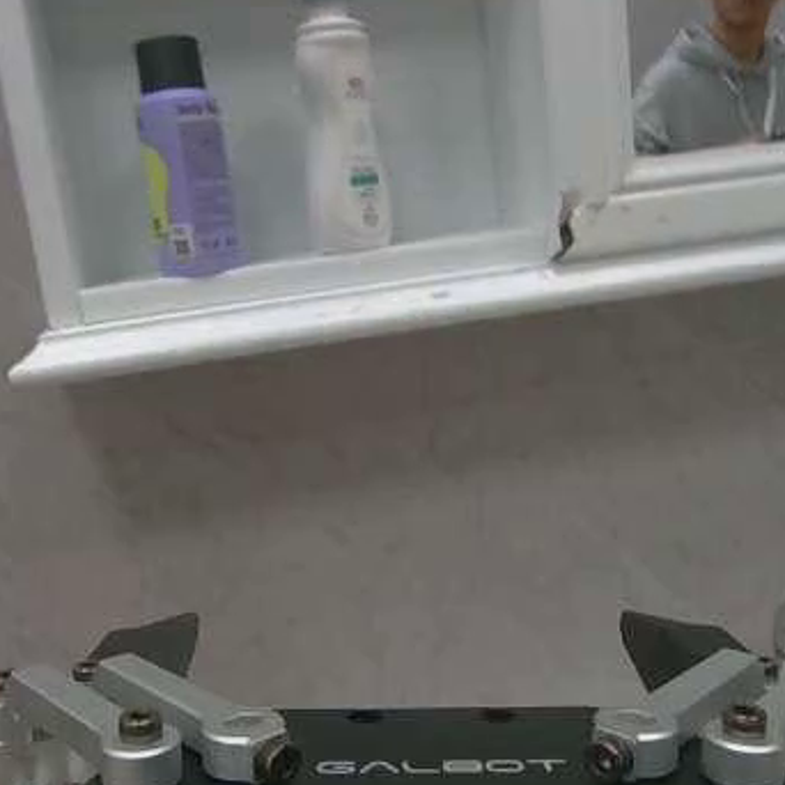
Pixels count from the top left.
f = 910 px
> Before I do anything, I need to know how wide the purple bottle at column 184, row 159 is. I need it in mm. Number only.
41
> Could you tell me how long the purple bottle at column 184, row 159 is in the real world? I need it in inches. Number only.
5
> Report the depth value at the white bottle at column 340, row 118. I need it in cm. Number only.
48
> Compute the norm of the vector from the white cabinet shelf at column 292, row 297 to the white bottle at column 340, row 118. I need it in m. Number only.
0.10
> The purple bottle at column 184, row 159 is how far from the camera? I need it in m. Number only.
0.47
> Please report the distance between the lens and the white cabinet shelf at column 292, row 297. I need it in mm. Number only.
483
